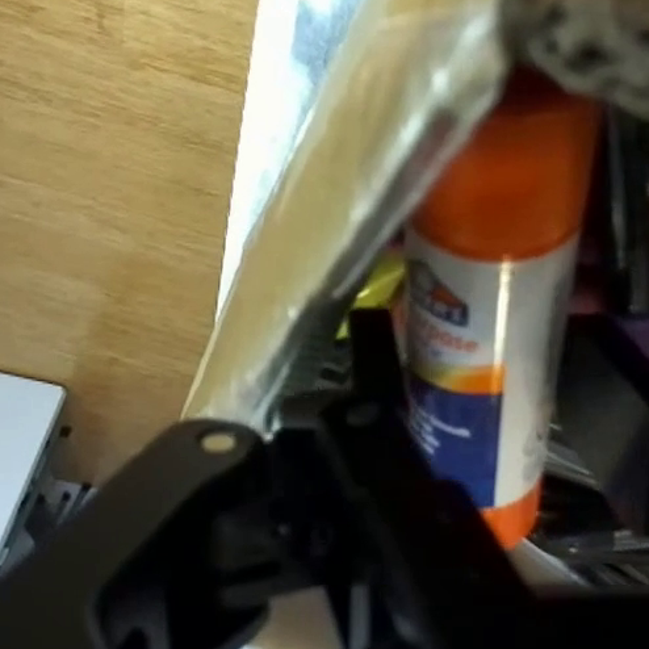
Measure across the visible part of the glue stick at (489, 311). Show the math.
Physical size ≈ 2.7 cm
Edge pixels: (395, 297), (563, 323)
Size in pixels = √((563 - 395)² + (323 - 297)²) = 170 px
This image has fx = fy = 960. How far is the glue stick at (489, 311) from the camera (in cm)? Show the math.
Depth = focal length · physical size / size in pixels = 960 · 2.7 / 170 = 15.2 cm
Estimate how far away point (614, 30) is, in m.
0.077
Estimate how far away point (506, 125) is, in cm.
12.6
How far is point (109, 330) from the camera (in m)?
2.313
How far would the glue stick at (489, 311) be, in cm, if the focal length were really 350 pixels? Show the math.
Depth = focal length · physical size / size in pixels = 350 · 2.7 / 170 = 5.6 cm
